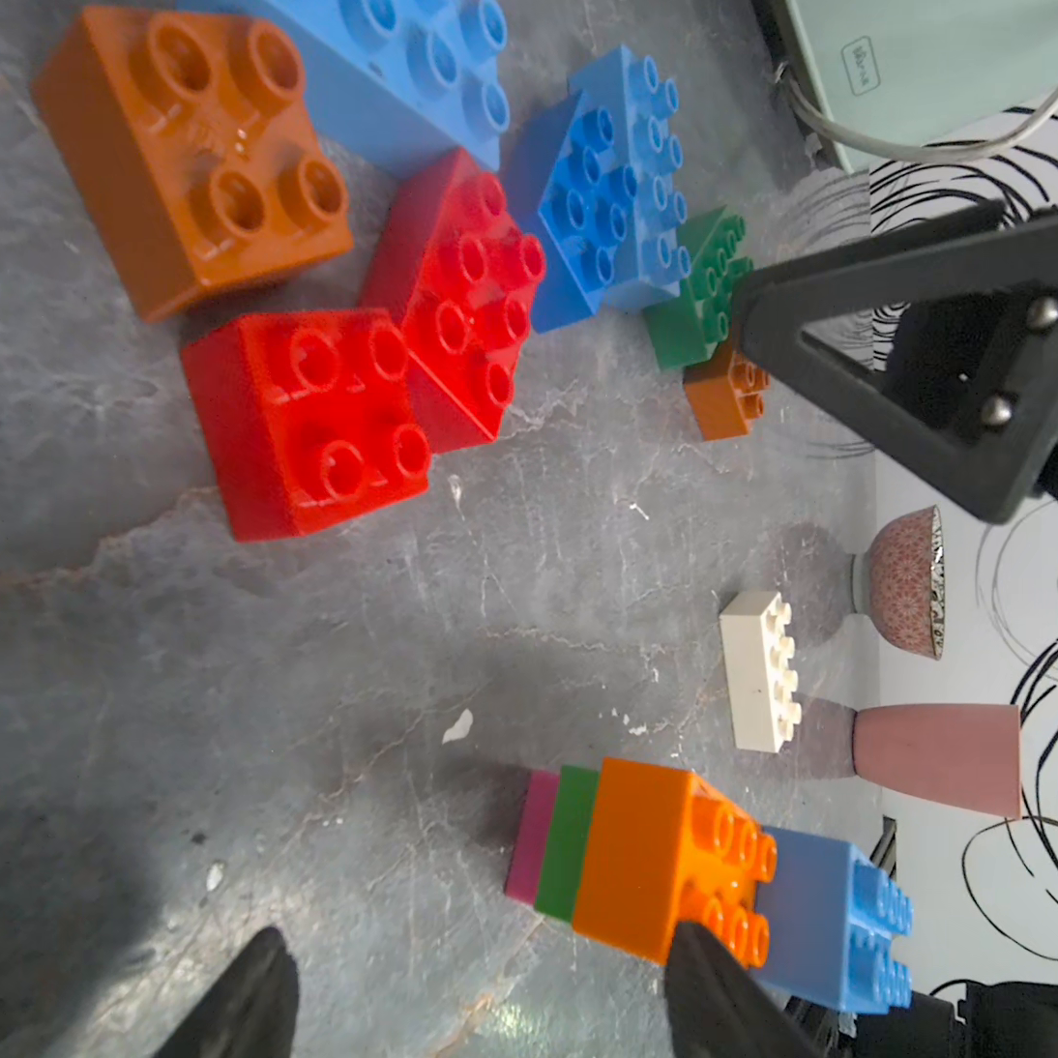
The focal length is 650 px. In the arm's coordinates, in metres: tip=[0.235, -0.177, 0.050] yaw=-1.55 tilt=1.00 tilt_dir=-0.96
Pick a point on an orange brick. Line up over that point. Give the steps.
Orange brick: pixel (653, 853)
Spot straight below the gripper: (298, 870)
Offset right in the picture ≈ 0.042 m
Offset up in the picture ≈ 0.002 m
Picture right, in the arm's axes = (cos(yaw), sin(yaw)) = (cos(-1.55), sin(-1.55)) = (0.021, -1.000)
Picture up, in the arm's axes = (-sin(yaw), cos(yaw)) = (1.000, 0.021)
Move = offset right * picture right + offset up * picture up = 0.042 * (0.021, -1.000) + 0.002 * (1.000, 0.021) = (0.003, -0.042) m
New position = tip + move = (0.235, -0.177) + (0.003, -0.042) = (0.238, -0.219) m
Length of the move = sqrt(0.003^2 + (-0.042)^2) = 0.042 m
Lined up already (within 0.02 m)? 0.042 >= 0.02, so no
